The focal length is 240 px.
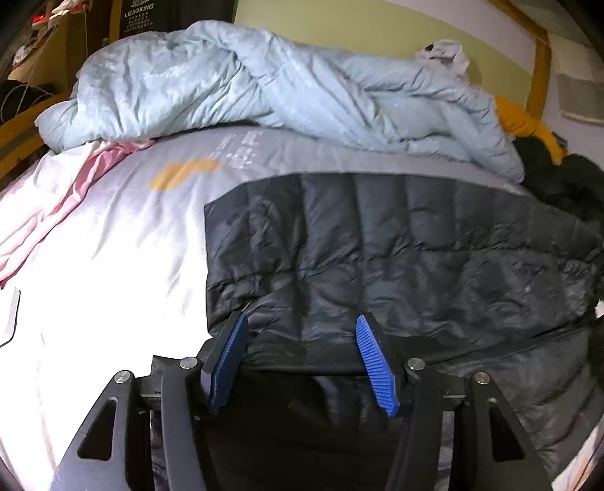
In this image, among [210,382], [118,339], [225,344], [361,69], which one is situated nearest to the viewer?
[210,382]

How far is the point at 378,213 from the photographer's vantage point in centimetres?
21.2

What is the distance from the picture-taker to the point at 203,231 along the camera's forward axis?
0.26 m

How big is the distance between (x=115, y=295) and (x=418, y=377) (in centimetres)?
24.0

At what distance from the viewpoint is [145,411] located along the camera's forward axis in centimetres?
5.7

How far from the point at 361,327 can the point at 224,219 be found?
13.7 cm

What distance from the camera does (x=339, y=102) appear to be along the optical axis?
44.5 cm

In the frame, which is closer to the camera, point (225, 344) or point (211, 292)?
point (225, 344)

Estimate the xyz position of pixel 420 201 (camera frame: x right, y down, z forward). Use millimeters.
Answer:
(117, -44, 214)

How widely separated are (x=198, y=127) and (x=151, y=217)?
42.9cm

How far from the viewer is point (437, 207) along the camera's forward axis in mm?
213

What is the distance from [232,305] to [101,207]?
0.31 metres

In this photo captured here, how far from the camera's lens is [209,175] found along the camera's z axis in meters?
0.36

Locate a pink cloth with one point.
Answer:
[68,201]

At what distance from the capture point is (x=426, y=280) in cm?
18.5

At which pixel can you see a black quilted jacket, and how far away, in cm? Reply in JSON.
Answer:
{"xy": [399, 260], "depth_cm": 20.0}

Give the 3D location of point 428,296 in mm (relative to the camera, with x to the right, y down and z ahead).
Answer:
(104, 41, 174)

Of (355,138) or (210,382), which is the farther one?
(355,138)

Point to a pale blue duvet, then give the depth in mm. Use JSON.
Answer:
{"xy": [232, 85], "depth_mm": 463}

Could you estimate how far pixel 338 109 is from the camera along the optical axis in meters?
0.45
